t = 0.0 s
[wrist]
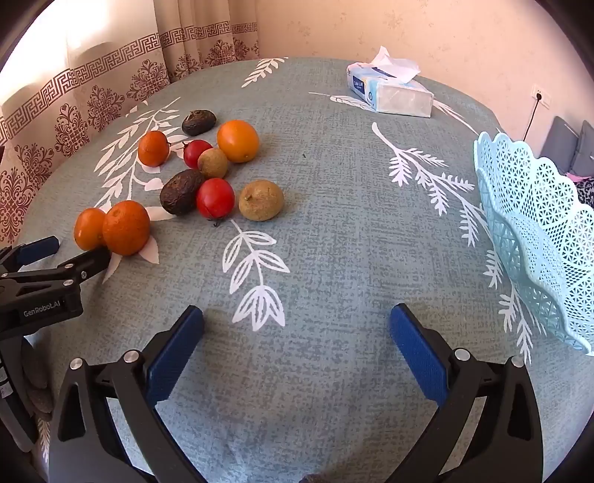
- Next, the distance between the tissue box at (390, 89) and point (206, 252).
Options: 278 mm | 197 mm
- 278 mm
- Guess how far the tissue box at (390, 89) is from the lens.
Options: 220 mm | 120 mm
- 220 mm
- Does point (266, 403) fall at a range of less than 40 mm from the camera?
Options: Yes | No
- No
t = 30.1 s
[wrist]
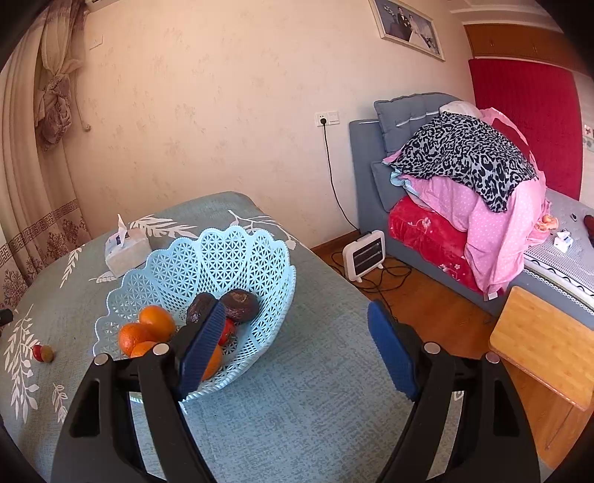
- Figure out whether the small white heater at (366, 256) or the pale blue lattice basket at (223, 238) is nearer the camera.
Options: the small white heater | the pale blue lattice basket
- the pale blue lattice basket
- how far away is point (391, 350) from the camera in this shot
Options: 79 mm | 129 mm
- 79 mm
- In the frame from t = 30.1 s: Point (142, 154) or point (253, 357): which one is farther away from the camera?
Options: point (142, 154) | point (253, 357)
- point (142, 154)
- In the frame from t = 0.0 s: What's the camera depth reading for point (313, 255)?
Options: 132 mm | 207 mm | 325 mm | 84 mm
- 132 mm
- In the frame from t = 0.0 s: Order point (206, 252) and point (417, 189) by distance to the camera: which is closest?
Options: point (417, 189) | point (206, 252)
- point (206, 252)
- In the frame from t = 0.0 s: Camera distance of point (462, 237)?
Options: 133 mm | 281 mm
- 133 mm
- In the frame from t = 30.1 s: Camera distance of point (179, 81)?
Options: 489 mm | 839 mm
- 839 mm
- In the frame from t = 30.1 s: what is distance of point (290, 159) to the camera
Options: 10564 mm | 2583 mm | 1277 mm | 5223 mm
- 1277 mm
